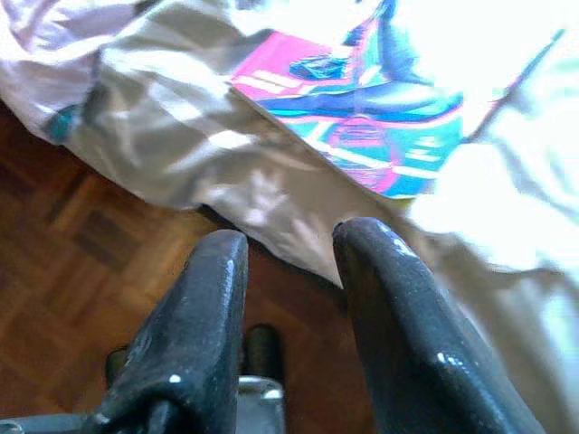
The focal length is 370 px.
Operator: how far between the surface at <269, 53> and the magazine located at <361, 108>
Measure in centimeters.
Robot: 7.6
Operator: What's the distance to the surface at <320, 154> from the camera position? Measure in centimeters.
Robot: 24.5
Operator: How far from the surface at <90, 51> is the surface at <31, 266>? Measure in centimeters.
Robot: 74.3
Operator: The surface at <339, 42> is it farther from camera than the surface at <31, 266>?
Robot: no
Operator: What distance separates the magazine located at <361, 108> from the camera? Measure in centimeters.
Robot: 23.8
Operator: How far off is the surface at <218, 69> from whoever took this picture? Measure in centimeters.
Robot: 25.9
Operator: camera to the surface at <81, 63> distance pls
Measure in centimeters.
Robot: 26.6
